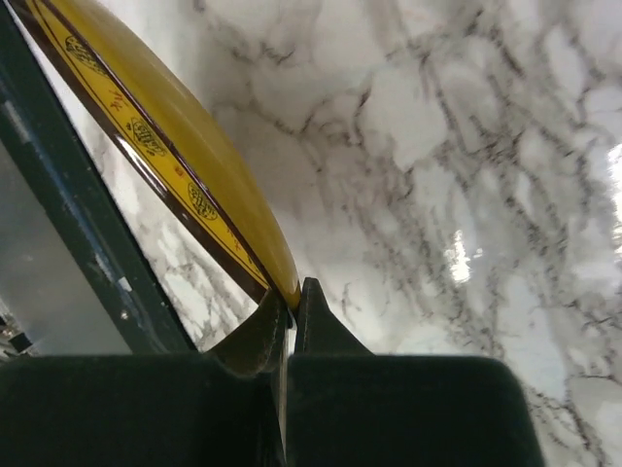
Of the two, point (35, 155) and point (517, 229), which one is farther back?
=> point (35, 155)
Which is further off, point (267, 147) or point (175, 117)?
=> point (267, 147)
Point (109, 214) is how far from point (573, 305)?
=> 346 millimeters
Camera-wise, point (109, 214) or point (573, 305), which is closer?
=> point (573, 305)
How far back from the lens is point (394, 337)?
=> 229 millimeters
